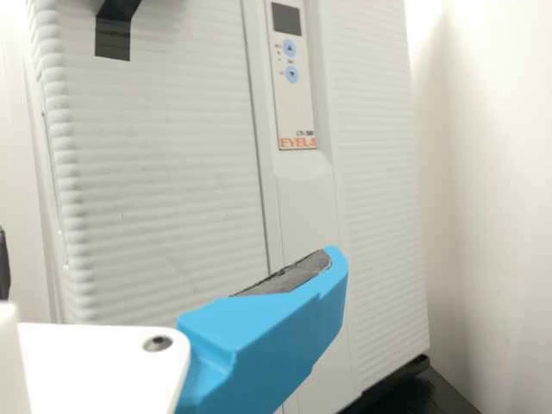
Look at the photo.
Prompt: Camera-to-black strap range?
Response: 6.9 inches

